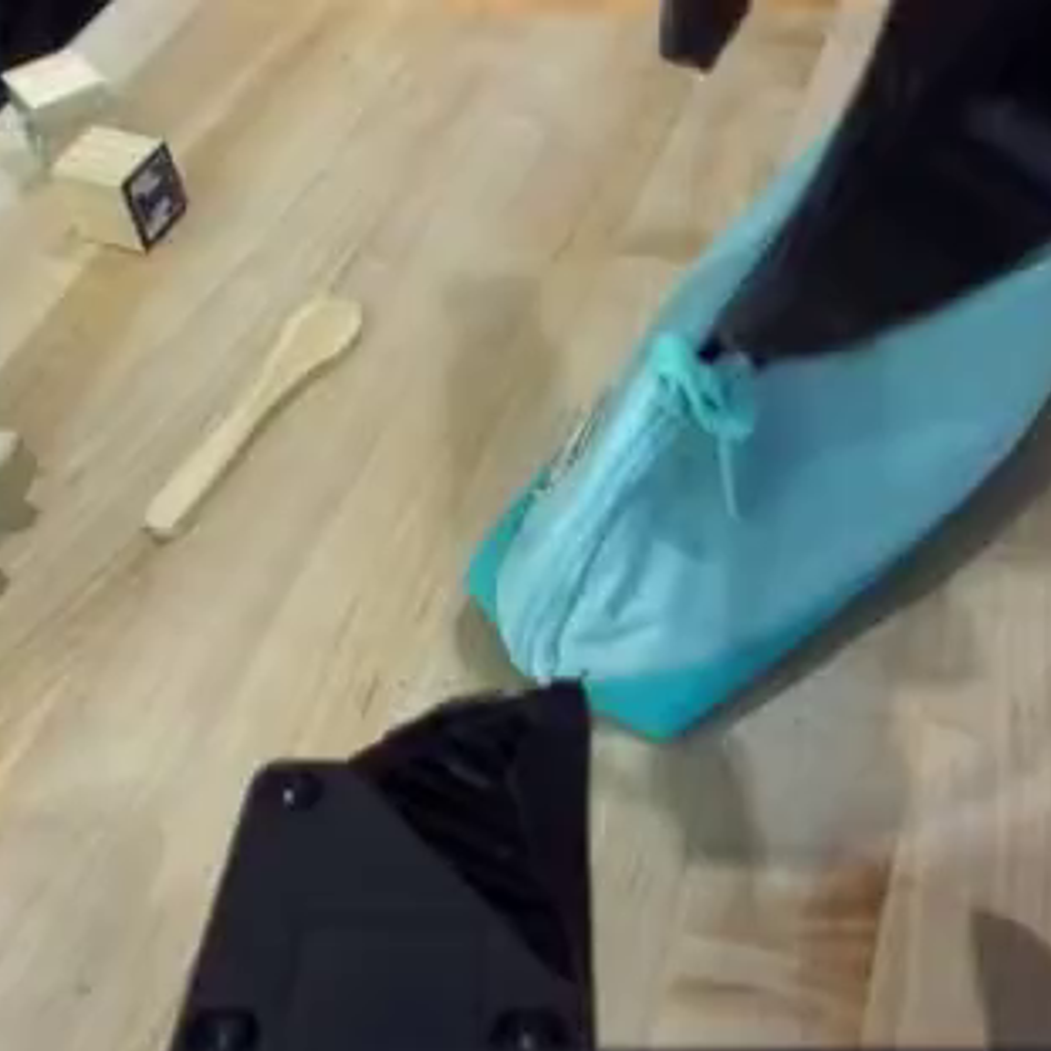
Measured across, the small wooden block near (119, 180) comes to 1.6 in.
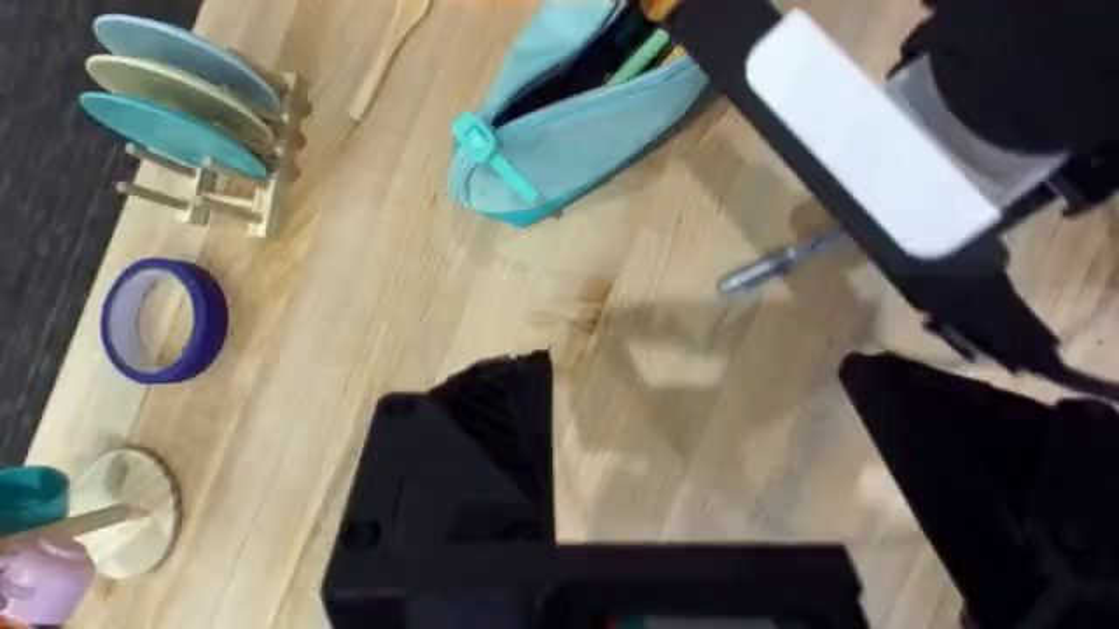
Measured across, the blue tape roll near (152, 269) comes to 4.0 in.
